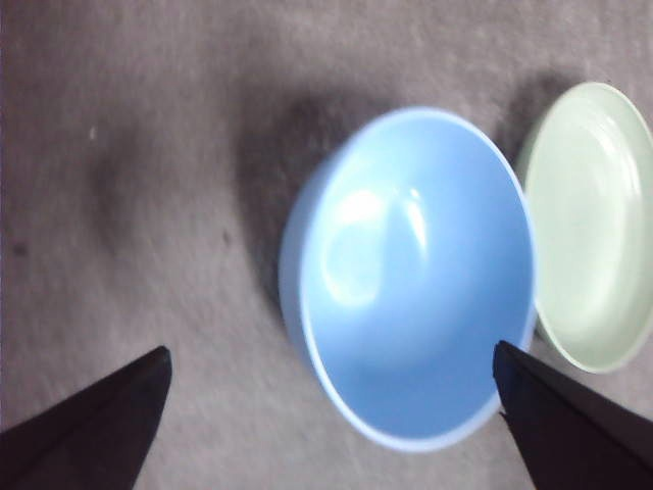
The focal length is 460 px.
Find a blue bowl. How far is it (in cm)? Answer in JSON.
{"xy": [406, 270], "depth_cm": 25.0}
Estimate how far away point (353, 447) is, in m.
0.237
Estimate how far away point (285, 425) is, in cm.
21.4
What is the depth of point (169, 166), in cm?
18.6
